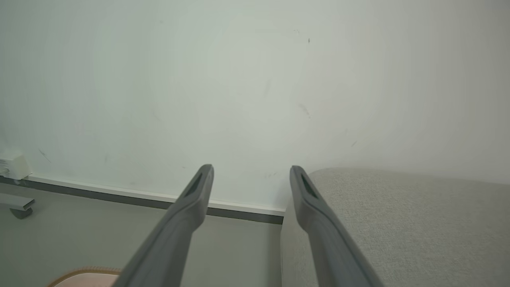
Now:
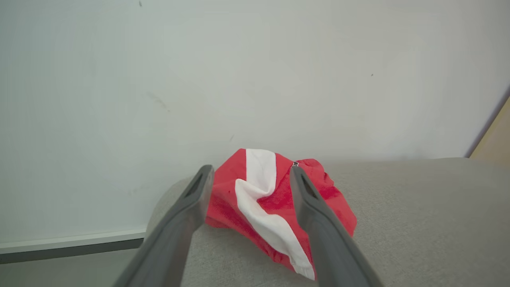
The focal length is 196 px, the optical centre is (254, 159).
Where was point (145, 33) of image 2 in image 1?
[299, 64]
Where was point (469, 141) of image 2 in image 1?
out of view
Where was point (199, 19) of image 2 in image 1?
[340, 52]
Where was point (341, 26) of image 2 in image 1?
[465, 54]
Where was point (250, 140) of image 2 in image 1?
[359, 148]
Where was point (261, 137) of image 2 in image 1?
[369, 147]
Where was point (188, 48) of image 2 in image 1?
[326, 74]
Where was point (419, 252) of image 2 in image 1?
out of view
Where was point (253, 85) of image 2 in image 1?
[372, 102]
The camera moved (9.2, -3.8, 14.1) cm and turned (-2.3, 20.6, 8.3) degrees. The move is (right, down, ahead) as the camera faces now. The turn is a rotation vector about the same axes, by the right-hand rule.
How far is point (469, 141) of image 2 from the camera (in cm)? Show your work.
Match in image 1: out of view, so can't triangulate
Estimated depth ≈ 81.0 cm
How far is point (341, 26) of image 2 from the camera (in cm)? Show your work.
Match in image 1: (465, 54)
Lens distortion: too large to triangulate
Estimated depth ≈ 41.9 cm
